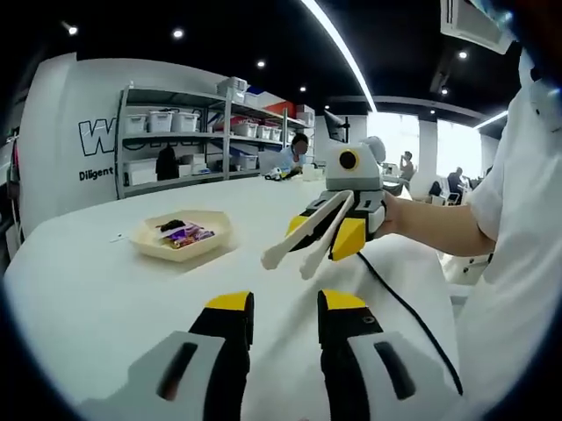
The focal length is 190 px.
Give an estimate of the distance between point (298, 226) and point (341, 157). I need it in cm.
11.8 centimeters
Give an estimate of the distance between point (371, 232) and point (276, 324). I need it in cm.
13.5 centimeters
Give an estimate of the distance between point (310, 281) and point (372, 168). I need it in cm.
16.6 centimeters
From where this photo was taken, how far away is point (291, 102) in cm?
443.6 centimeters
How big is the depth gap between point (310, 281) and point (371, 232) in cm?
5.0 centimeters
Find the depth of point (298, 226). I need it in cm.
16.6 centimeters
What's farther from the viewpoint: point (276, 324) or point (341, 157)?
Point (341, 157)
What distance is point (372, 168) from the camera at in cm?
21.1 centimeters
